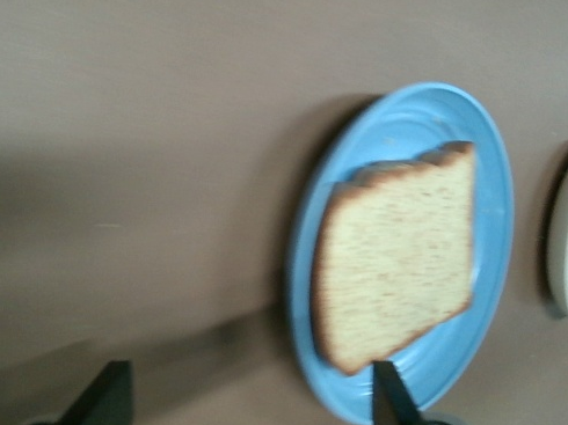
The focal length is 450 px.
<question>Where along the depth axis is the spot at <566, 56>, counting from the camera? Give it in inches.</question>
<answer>Around 16.0 in.</answer>
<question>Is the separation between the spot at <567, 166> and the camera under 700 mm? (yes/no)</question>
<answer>Yes.</answer>
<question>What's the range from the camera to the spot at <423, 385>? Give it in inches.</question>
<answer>Its depth is about 11.6 in.</answer>
